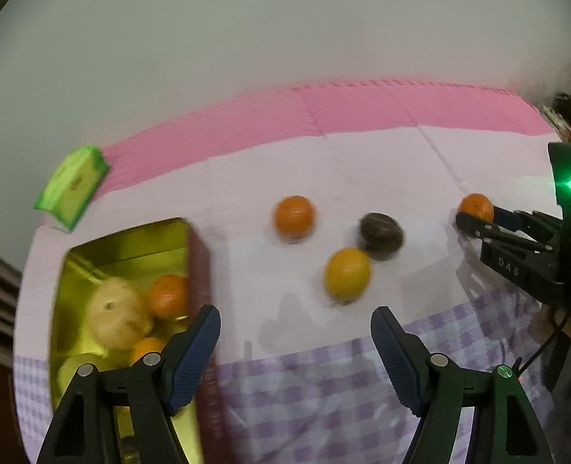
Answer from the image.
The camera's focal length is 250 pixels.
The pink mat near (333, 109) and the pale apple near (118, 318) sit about 363 millimeters from each other.
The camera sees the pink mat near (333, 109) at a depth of 331 millimeters.
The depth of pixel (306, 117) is 326 millimeters.
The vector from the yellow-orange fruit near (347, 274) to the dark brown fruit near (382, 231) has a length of 47 millimeters.
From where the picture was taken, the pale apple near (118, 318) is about 152 millimeters away.
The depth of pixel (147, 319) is 169 millimeters.
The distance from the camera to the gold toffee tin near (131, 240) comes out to 207 millimeters.
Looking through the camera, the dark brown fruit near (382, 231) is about 186 millimeters away.
